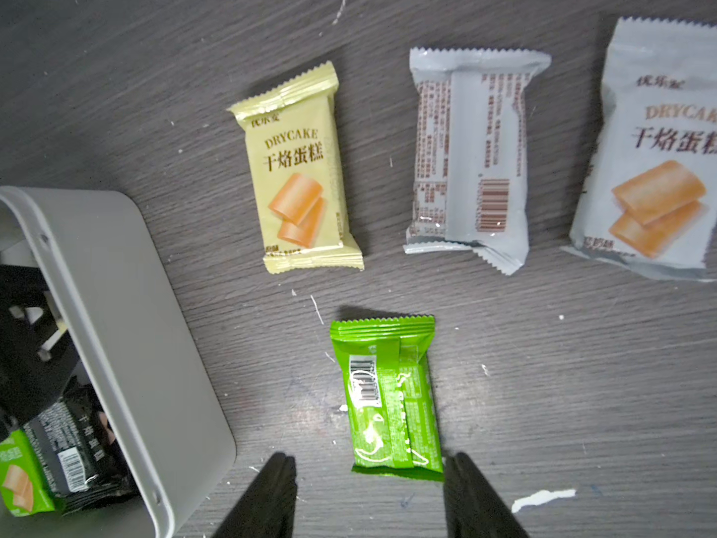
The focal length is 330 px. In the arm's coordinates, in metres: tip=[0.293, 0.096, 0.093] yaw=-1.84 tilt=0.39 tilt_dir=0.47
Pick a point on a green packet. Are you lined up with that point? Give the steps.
Green packet: pixel (378, 346)
Spot straight below the gripper: (422, 359)
Error right in the image ≈ -0.024 m
Error up in the image ≈ 0.003 m
Image right, in the arm's axes = (cos(yaw), sin(yaw)) = (cos(-1.84), sin(-1.84)) = (-0.266, -0.964)
Image up, in the arm's axes = (-sin(yaw), cos(yaw)) = (0.964, -0.266)
Move = error right × image right + error up × image up = -0.024 × (-0.266, -0.964) + 0.003 × (0.964, -0.266) = (0.009, 0.022) m
Goal = tip + move = (0.293, 0.096) + (0.009, 0.022) = (0.302, 0.118) m
Distance to move = √(0.009² + 0.022²) = 0.024 m
Lined up (within 0.02 m)? 0.024 ≥ 0.02, so no
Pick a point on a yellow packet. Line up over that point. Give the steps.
Yellow packet: pixel (285, 119)
Spot straight below the gripper: (422, 359)
Error right in the image ≈ -0.067 m
Error up in the image ≈ 0.107 m
Image right, in the arm's axes = (cos(yaw), sin(yaw)) = (cos(-1.84), sin(-1.84)) = (-0.266, -0.964)
Image up, in the arm's axes = (-sin(yaw), cos(yaw)) = (0.964, -0.266)
Move = error right × image right + error up × image up = -0.067 × (-0.266, -0.964) + 0.107 × (0.964, -0.266) = (0.121, 0.036) m
Goal = tip + move = (0.293, 0.096) + (0.121, 0.036) = (0.414, 0.132) m
Distance to move = √(0.121² + 0.036²) = 0.126 m
Lined up already (within 0.02 m)? 0.126 ≥ 0.02, so no
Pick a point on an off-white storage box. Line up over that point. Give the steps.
Off-white storage box: pixel (80, 231)
Spot straight below the gripper: (422, 359)
Error right in the image ≈ -0.169 m
Error up in the image ≈ 0.058 m
Image right, in the arm's axes = (cos(yaw), sin(yaw)) = (cos(-1.84), sin(-1.84)) = (-0.266, -0.964)
Image up, in the arm's axes = (-sin(yaw), cos(yaw)) = (0.964, -0.266)
Move = error right × image right + error up × image up = -0.169 × (-0.266, -0.964) + 0.058 × (0.964, -0.266) = (0.101, 0.147) m
Goal = tip + move = (0.293, 0.096) + (0.101, 0.147) = (0.394, 0.243) m
Distance to move = √(0.101² + 0.147²) = 0.178 m
Lined up already (within 0.02 m)? 0.178 ≥ 0.02, so no
